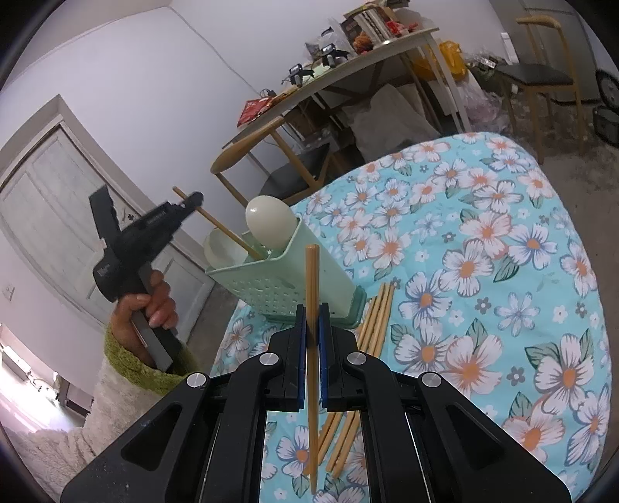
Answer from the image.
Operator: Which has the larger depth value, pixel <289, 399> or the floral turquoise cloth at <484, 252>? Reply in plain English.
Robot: The floral turquoise cloth at <484, 252> is deeper.
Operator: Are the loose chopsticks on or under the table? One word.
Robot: On
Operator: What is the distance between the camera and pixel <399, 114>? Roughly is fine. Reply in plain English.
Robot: Somewhere near 1.21 m.
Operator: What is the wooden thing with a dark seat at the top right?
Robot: It is a chair.
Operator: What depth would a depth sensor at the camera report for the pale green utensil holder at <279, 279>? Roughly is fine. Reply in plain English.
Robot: Looks like 0.25 m.
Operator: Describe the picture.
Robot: A black gripper holds a wooden chopstick over a flowery tablecloth, with more chopsticks and a utensil holder on it, while a person's hand holds another black gripper device at the left.
